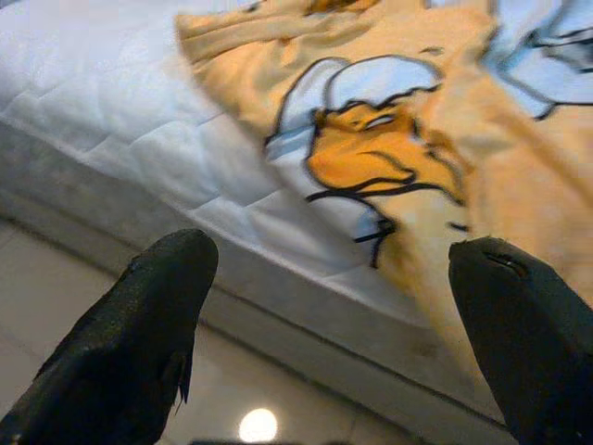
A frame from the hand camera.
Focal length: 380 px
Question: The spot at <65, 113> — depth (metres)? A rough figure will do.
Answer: 0.52 m

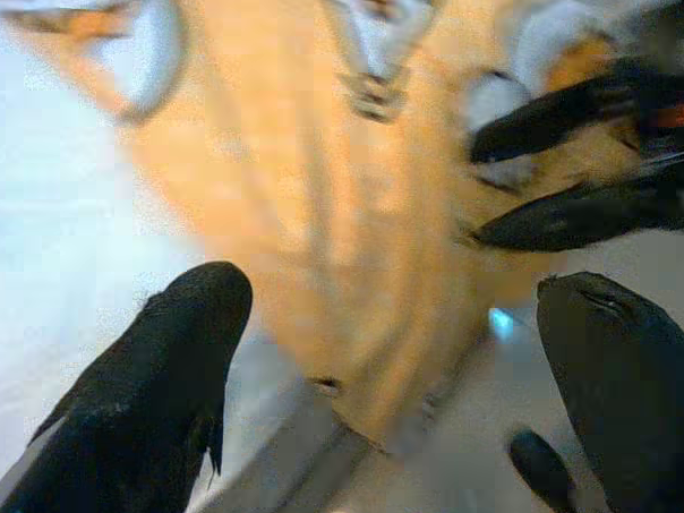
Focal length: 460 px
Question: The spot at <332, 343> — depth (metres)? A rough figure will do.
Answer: 0.30 m

